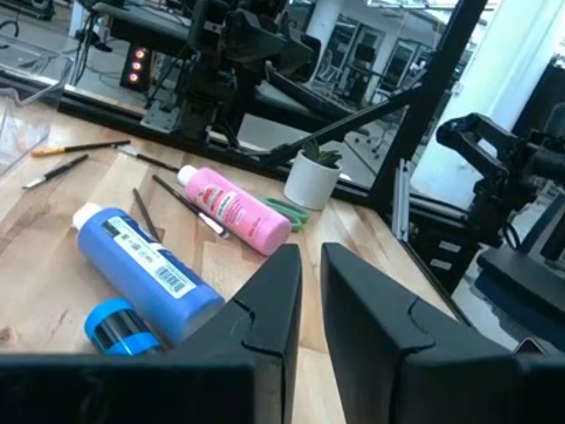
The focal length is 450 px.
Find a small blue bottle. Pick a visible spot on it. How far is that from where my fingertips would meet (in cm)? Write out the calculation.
Where the fingertips would meet: at (312, 260), depth ≈ 11.0 cm
Small blue bottle: at (167, 294), depth ≈ 31.6 cm
Forward = object depth − fingertip depth = 31.6 − 11.0 = 20.6 cm
Right of the fingertips ≈ -8.4 cm
Down from the fingertips ≈ 6.0 cm
Straight-line distance = √(forward² + right² + down²) = √(20.6² + (-8.4)² + 6.0²) = 23.0 cm
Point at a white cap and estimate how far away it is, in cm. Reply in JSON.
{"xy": [189, 170], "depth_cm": 57.1}
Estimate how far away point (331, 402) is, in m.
0.327
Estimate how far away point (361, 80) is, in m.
4.434
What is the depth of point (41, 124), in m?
0.566
